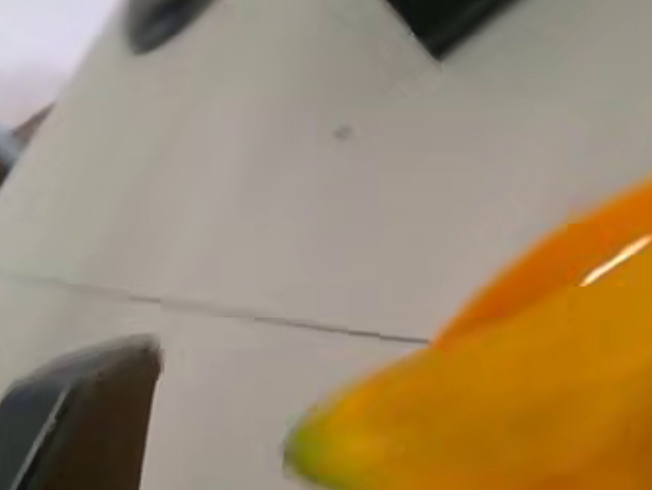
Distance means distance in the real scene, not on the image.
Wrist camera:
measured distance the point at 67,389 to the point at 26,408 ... 0.4 centimeters
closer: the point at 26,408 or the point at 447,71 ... The point at 26,408
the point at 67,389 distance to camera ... 7.5 centimeters
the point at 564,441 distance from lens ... 15.2 centimeters
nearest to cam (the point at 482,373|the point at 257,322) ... The point at 482,373
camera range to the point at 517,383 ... 15.4 centimeters
